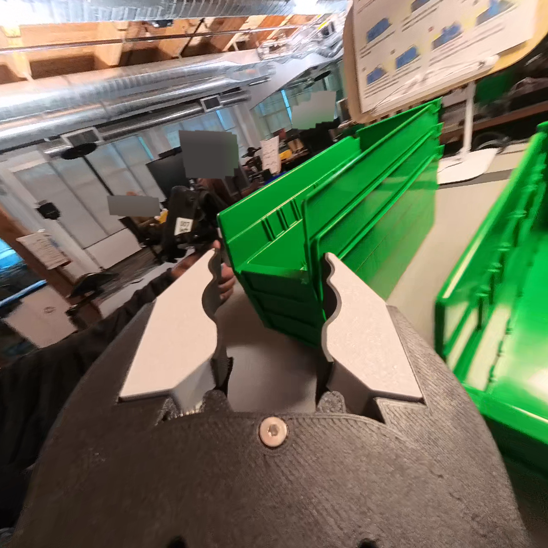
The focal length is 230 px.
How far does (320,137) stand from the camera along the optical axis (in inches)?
145.61

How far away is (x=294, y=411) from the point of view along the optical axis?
0.627 ft

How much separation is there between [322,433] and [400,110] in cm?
70.8

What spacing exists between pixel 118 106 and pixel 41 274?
3861 millimetres

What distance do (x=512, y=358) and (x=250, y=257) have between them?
212 millimetres

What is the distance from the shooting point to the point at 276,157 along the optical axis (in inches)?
118.13

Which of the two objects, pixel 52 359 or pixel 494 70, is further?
pixel 494 70

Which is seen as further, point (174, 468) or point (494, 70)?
point (494, 70)

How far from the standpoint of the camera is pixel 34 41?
2.98 meters

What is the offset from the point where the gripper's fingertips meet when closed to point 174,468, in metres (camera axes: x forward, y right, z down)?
(-0.108, -0.018, 0.053)

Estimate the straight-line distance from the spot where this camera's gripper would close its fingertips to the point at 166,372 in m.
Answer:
0.10

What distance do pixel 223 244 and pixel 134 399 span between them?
0.30 m

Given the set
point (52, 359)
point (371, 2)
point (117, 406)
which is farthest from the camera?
point (371, 2)

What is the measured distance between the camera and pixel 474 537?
38 millimetres

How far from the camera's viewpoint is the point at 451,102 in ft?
5.12

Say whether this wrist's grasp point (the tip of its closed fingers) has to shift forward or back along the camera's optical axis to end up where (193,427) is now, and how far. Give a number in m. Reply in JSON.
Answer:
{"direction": "back", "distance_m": 0.102}

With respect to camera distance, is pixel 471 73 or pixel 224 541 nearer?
pixel 224 541

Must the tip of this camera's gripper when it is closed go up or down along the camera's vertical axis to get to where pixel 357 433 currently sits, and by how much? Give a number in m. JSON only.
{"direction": "down", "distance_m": 0.050}

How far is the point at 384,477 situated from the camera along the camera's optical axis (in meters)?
0.04

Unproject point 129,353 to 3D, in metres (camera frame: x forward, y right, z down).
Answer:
(0.071, -0.044, 0.024)

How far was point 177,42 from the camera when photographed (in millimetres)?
4118

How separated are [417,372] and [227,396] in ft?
0.68

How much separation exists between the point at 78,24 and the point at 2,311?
3.85 m

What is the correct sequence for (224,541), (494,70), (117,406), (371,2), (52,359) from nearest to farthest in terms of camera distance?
(224,541)
(117,406)
(52,359)
(494,70)
(371,2)

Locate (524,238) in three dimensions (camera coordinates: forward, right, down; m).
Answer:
(0.182, 0.198, -0.028)

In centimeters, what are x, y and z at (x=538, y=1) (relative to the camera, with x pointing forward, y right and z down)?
(33.8, 38.9, -40.0)

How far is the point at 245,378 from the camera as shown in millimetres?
241
